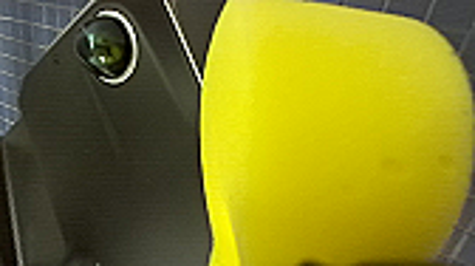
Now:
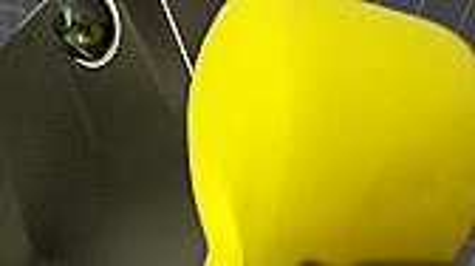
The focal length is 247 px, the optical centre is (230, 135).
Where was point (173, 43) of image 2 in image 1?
[185, 60]
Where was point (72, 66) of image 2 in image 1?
[95, 83]
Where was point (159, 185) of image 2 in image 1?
[176, 187]
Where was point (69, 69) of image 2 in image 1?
[93, 86]
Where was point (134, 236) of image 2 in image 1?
[155, 233]
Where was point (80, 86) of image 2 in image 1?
[104, 100]
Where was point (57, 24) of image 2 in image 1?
[82, 47]
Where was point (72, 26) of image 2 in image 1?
[94, 49]
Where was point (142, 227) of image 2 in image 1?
[162, 225]
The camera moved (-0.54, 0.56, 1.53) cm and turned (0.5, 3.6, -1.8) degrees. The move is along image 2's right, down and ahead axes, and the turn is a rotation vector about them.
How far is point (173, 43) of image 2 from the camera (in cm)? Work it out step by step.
Match in image 1: (185, 60)
Lens distortion: small
Corrected for the turn = (185, 60) rotated by (-0.5, -3.6, 1.8) degrees = (171, 60)
Parallax in y = 60 − 43 = 17 px
Pixels from centre = 60 − 135 = -75 px
Depth = (focal length × move down − pixels from centre × move ahead) ÷ parallax = (247 × 0.56 − (-75) × 1.53) ÷ 17 = (138.32 − (-114.75)) ÷ 17 = 253.07 ÷ 17 = 14.9 cm
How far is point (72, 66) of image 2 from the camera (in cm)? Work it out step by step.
Match in image 1: (95, 83)
Lens distortion: small
Corrected for the turn = (95, 83) rotated by (-0.5, -3.6, 1.8) degrees = (76, 79)
Parallax in y = 79 − 66 = 13 px
Pixels from centre = 79 − 135 = -56 px
Depth = (focal length × move down − pixels from centre × move ahead) ÷ parallax = (247 × 0.56 − (-56) × 1.53) ÷ 13 = (138.32 − (-85.68)) ÷ 13 = 224 ÷ 13 = 17.2 cm
